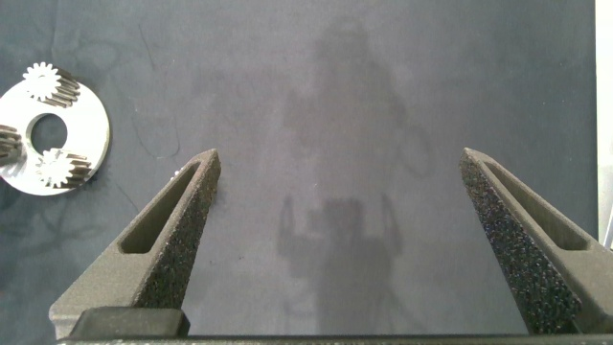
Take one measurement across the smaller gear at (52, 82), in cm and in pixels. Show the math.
Physical size ≈ 4.0 cm
Edge pixels: (43, 102), (59, 68)
Size in pixels = √((59 - 43)² + (102 - 68)²) = 38 px
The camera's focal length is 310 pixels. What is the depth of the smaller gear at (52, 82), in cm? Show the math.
Distance = focal length × physical size / size in pixels = 310 × 4.0 / 38 = 32.6 cm
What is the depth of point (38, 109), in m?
0.36
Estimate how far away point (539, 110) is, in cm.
33.9
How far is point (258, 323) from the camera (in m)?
0.34
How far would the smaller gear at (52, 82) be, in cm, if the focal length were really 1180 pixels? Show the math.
Distance = focal length × physical size / size in pixels = 1180 × 4.0 / 38 = 124.2 cm
